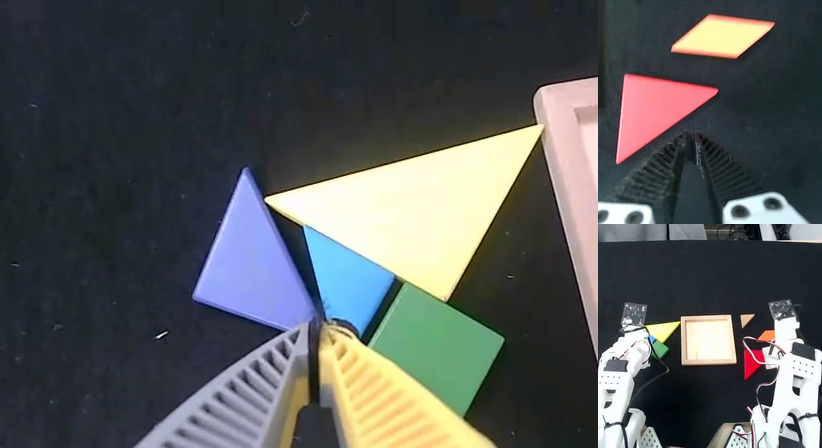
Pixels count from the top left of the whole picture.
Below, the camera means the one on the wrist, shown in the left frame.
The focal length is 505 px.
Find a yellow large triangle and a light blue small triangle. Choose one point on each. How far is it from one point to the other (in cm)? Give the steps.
Yellow large triangle: pixel (420, 206), depth ≈ 16.4 cm
Light blue small triangle: pixel (344, 284), depth ≈ 15.9 cm
Gap across the image ≈ 3.5 cm
Depth gap = 16.4 − 15.9 = 0.5 cm
Straight-line distance = √(gap across the image² + depth gap²) = √(3.5² + 0.5²) = 3.5 cm
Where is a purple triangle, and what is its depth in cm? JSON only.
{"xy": [251, 259], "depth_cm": 16.2}
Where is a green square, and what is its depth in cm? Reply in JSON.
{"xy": [435, 345], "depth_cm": 15.4}
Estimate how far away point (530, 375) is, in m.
0.158
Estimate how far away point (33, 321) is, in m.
0.177
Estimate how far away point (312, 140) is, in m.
0.185
